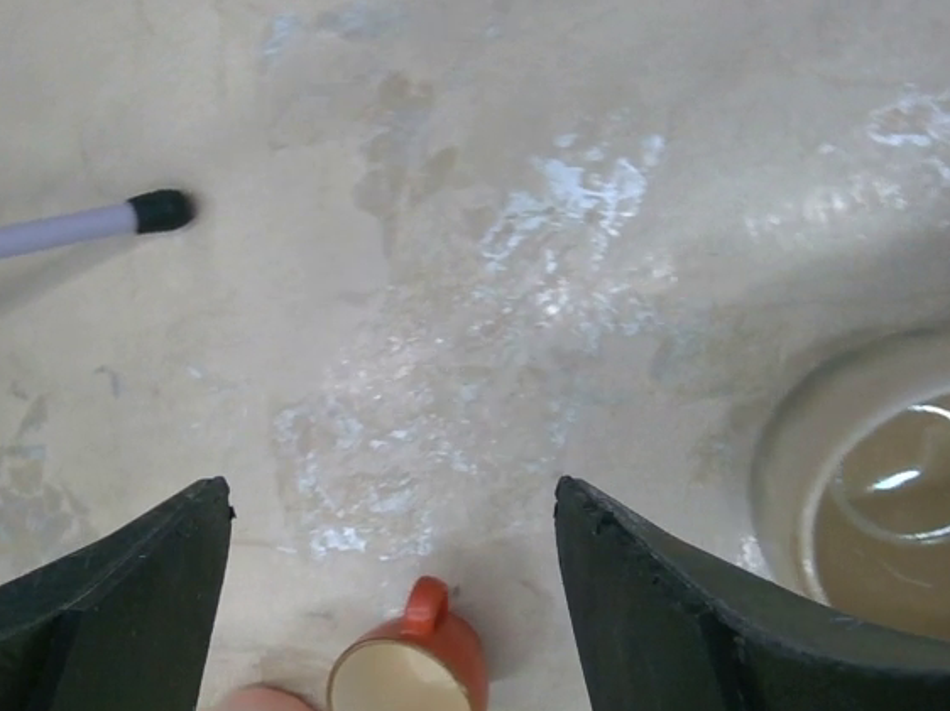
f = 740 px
**After exchanging the two side halves of this picture, would the left half contain the beige glazed ceramic mug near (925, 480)?**
yes

**Suppose the orange cup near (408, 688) is moved to where the beige glazed ceramic mug now sits. Which way does it go in the image, left or right?**
right

